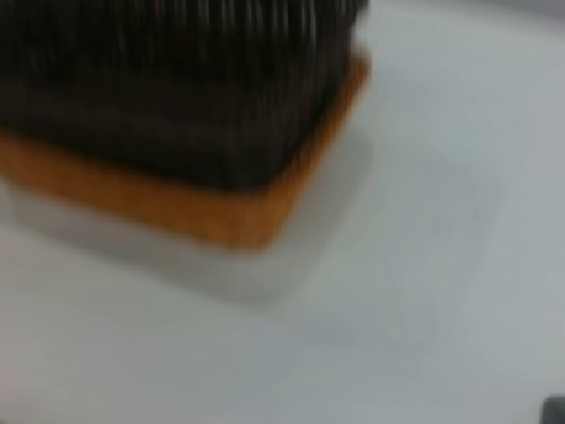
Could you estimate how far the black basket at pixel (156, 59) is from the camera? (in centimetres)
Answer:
66.0 cm.
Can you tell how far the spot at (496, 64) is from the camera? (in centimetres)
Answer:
65.7 cm.
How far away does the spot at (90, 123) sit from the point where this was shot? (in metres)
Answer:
0.441 m.
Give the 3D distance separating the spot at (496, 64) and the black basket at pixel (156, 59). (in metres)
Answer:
0.294 m.
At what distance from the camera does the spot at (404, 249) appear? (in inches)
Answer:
20.4 in.
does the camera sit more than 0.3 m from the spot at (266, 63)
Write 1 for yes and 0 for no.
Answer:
1
